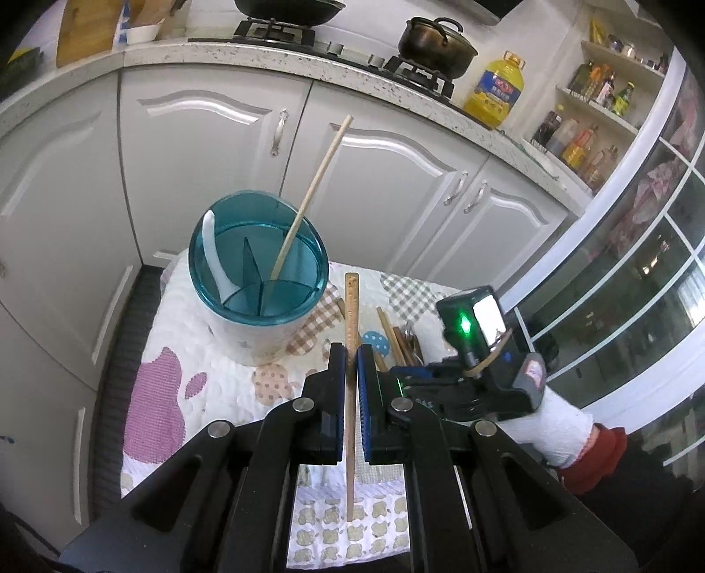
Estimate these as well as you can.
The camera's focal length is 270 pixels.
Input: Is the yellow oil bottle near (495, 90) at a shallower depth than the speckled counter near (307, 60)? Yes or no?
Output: no
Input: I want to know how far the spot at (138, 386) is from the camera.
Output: 21.0cm
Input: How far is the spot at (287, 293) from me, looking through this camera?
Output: 23.4cm
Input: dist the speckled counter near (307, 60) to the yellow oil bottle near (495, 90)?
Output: 79.3cm
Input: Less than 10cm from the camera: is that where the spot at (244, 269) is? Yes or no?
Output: no
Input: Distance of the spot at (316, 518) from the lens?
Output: 19.2cm
